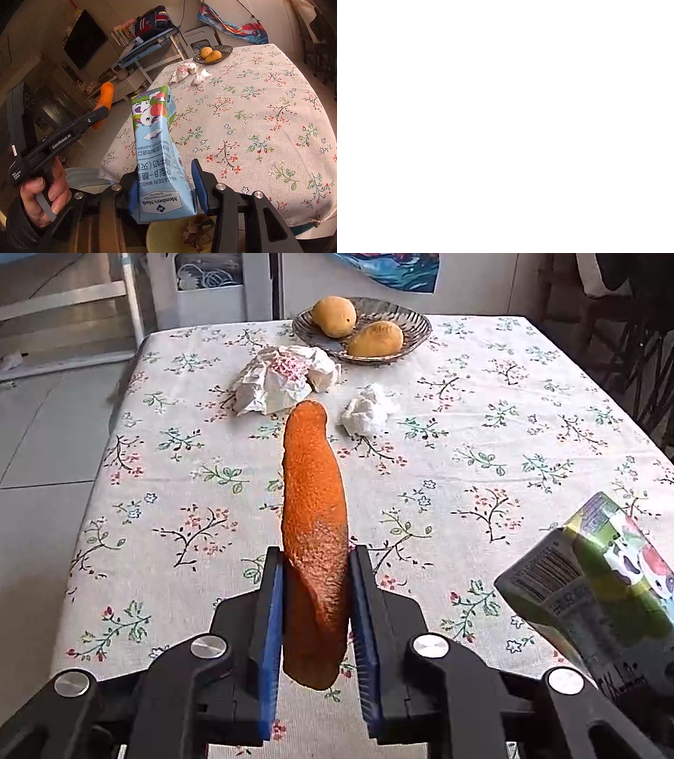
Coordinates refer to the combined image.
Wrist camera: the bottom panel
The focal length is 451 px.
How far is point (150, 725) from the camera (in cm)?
5.6
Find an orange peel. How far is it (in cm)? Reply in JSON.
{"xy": [314, 514], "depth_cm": 12.0}
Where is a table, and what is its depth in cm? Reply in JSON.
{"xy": [496, 426], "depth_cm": 37.0}
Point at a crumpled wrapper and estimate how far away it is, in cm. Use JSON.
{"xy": [285, 379], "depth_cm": 37.9}
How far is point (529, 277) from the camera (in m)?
1.361
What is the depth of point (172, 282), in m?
1.209
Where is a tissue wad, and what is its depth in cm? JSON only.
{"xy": [368, 412], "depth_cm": 35.8}
